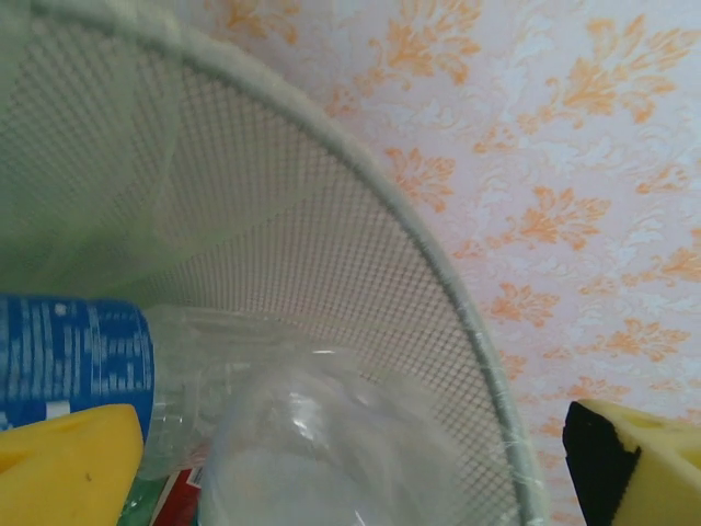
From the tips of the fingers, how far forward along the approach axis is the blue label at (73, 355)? about 0.046 m
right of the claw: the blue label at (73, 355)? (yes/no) no
